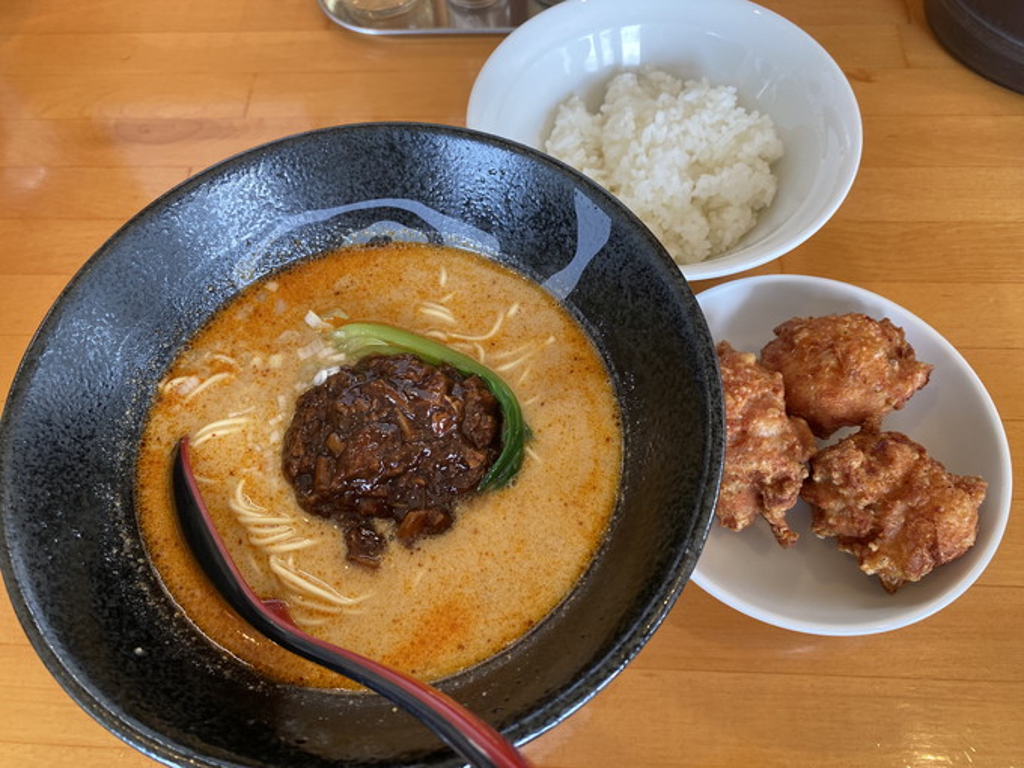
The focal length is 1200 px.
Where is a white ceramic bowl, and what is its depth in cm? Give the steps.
Position in the image: (925, 420)
Edge pixels: (847, 634), (865, 291)
Size in pixels = sqrt((865 - 847)^2 + (634 - 291)^2) = 343 px
Physical size ≈ 11.9 cm
Depth = focal length * physical size / size in pixels = 1200 * 11.9 / 343 = 41.6 cm
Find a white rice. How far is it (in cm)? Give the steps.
Position in the image: (675, 157)
Edge pixels: (560, 106), (768, 202)
Size in pixels = sqrt((768 - 560)^2 + (202 - 106)^2) = 229 px
Physical size ≈ 9.4 cm
Depth = focal length * physical size / size in pixels = 1200 * 9.4 / 229 = 49.3 cm
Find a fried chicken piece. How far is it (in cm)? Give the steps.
Position in the image: (759, 448)
Edge pixels: (749, 353), (780, 544)
Size in pixels = sqrt((780 - 749)^2 + (544 - 353)^2) = 193 px
Physical size ≈ 6.5 cm
Depth = focal length * physical size / size in pixels = 1200 * 6.5 / 193 = 40.4 cm
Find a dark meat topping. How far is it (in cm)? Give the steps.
Position in the image: (390, 448)
Edge pixels: (294, 488), (497, 404)
Size in pixels = sqrt((497 - 294)^2 + (488 - 404)^2) = 220 px
Physical size ≈ 7.1 cm
Depth = focal length * physical size / size in pixels = 1200 * 7.1 / 220 = 38.7 cm
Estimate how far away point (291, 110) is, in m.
0.568
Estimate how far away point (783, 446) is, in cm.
40.5
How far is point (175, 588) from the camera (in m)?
0.378
